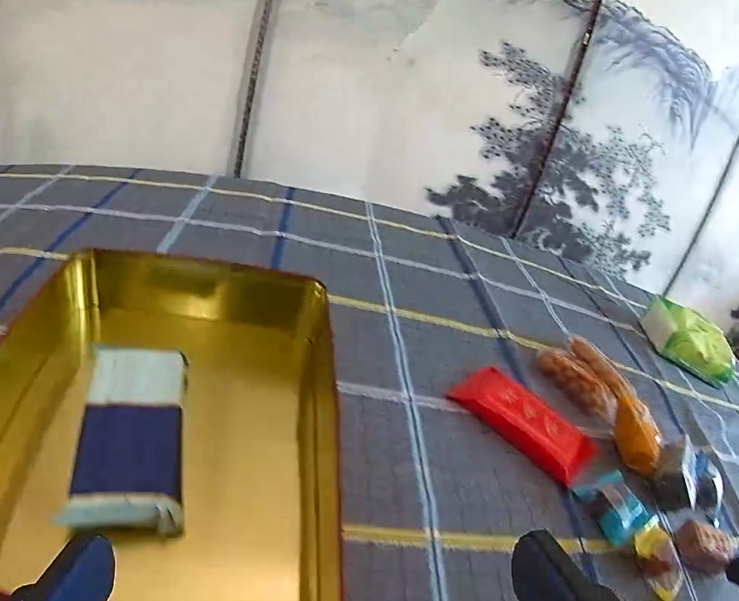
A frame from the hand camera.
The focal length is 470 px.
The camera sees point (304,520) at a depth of 8.4in.
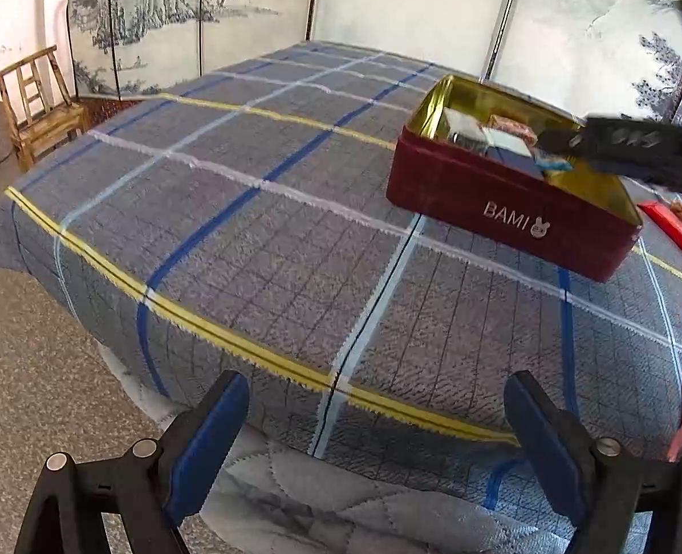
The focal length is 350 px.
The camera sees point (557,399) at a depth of 5.3in.
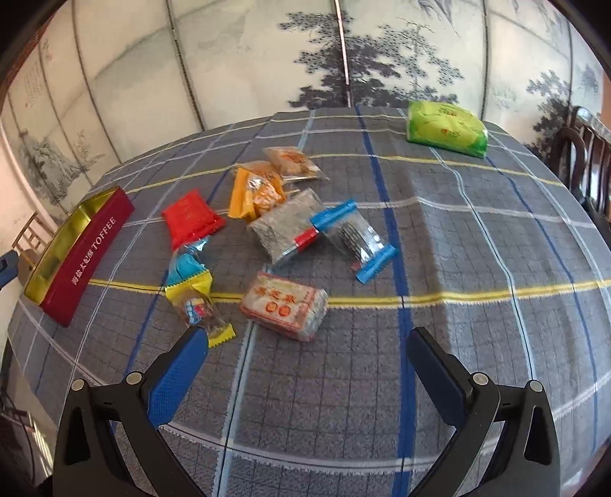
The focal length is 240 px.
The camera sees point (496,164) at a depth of 10.4in.
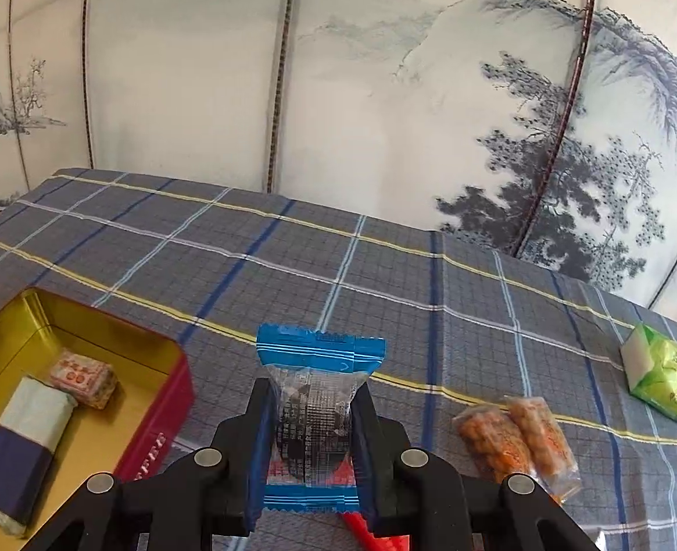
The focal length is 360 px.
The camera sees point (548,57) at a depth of 17.3in.
